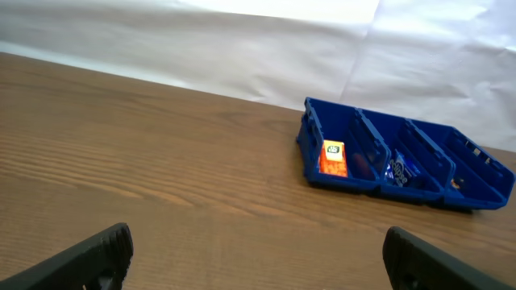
gap fingertips the orange packet seen at (332, 163) = 31.2cm
